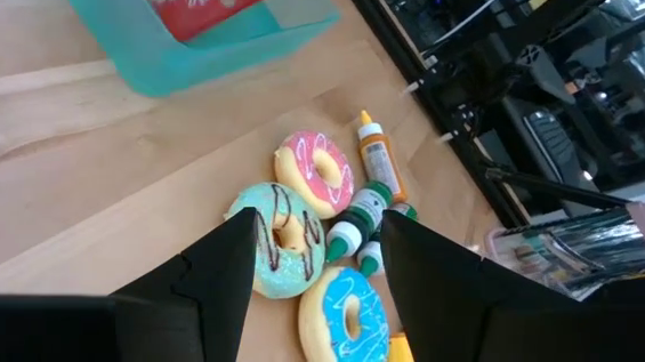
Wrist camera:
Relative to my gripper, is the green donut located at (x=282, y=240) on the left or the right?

Left

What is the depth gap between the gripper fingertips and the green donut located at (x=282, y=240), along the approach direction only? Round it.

14 centimetres

